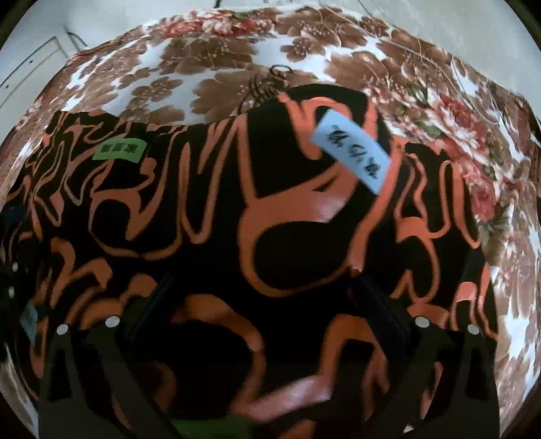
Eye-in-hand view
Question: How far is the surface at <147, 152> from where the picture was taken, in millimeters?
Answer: 136mm.

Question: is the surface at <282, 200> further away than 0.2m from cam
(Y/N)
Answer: N.

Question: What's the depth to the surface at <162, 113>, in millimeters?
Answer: 224mm.

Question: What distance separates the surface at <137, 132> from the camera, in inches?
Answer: 5.9in.

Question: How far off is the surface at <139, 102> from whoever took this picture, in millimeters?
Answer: 237mm.

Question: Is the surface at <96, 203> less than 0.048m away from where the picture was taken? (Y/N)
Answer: N.

